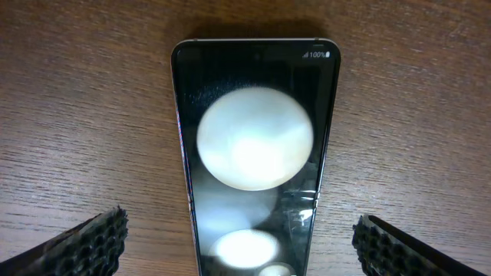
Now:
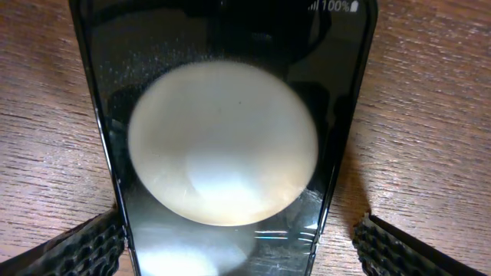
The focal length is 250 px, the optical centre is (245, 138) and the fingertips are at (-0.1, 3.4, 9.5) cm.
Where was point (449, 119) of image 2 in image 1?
[404, 121]
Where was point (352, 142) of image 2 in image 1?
[345, 136]
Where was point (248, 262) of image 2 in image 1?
[271, 216]
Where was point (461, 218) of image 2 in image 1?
[418, 185]
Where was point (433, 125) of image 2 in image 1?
[394, 124]
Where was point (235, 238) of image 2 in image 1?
[262, 199]
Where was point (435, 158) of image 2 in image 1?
[397, 145]
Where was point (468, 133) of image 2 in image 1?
[416, 129]
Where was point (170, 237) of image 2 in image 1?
[219, 200]
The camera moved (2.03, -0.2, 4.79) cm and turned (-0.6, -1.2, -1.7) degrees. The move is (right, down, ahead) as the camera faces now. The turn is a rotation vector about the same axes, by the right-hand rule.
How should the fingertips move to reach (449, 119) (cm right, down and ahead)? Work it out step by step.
Same point in image 1: (404, 121)
Lens distortion: small
With the camera's turn undone = (404, 121) rotated by (0.6, 1.2, 1.7) degrees = (412, 123)
Parallax in x = 412 - 449 = -37 px
Pixels from centre = 412 - 245 = 167 px
Depth = (focal length × move right - pixels from centre × move ahead) / parallax = (250 × 2.03 - 167 × 4.79) / (-37) = (507.5 - 799.93) / (-37) = -292.43 / (-37) = 7.9 cm
Right of the camera = (x - centre x) × depth / focal length = (449 - 245) × 7.9 / 250 = 6.4 cm
Down from the camera = (y - centre y) × depth / focal length = (119 - 138) × 7.9 / 250 = -0.6 cm
From the fingertips = (right, down, depth) - fingertips = (6.4, -0.6, 7.9) - (-0.1, 3.4, 9.5) = (6.5, -4.0, -1.6) cm
Between the fingers? no
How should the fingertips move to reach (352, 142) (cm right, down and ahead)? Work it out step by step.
Same point in image 1: (345, 136)
Lens distortion: small
With the camera's turn undone = (345, 136) rotated by (0.6, 1.2, 1.7) degrees = (351, 136)
Parallax in y = 136 - 142 = -6 px, too small to triangulate
Estimated depth ≈ 8.2 cm
Right of the camera = (x - centre x) × depth / focal length = (352 - 245) × 8.2 / 250 = 3.5 cm
Down from the camera = (y - centre y) × depth / focal length = (142 - 138) × 8.2 / 250 = 0.1 cm
From the fingertips = (right, down, depth) - fingertips = (3.5, 0.1, 8.2) - (-0.1, 3.4, 9.5) = (3.6, -3.3, -1.3) cm
Between the fingers? no
